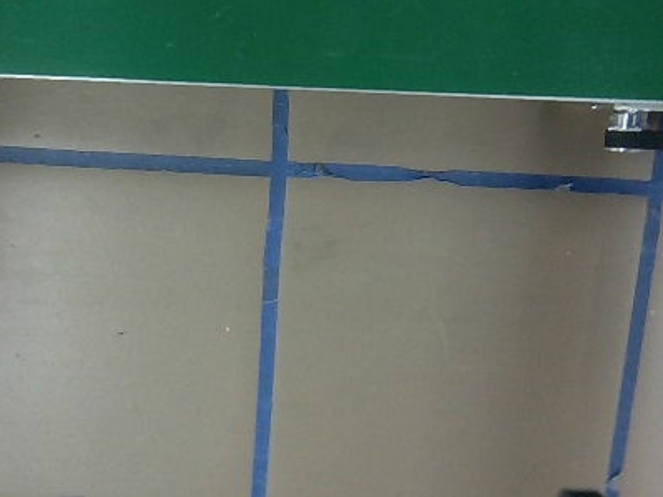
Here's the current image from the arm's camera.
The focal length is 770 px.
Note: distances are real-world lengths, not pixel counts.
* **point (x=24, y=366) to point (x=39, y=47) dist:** 20.9 centimeters
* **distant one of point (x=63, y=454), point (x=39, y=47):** point (x=63, y=454)
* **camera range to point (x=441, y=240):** 48.7 centimeters
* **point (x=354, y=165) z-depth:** 47.1 centimeters
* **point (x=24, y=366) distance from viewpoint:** 47.3 centimeters
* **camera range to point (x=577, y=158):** 48.6 centimeters
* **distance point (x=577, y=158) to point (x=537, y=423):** 17.4 centimeters
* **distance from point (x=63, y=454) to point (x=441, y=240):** 27.8 centimeters
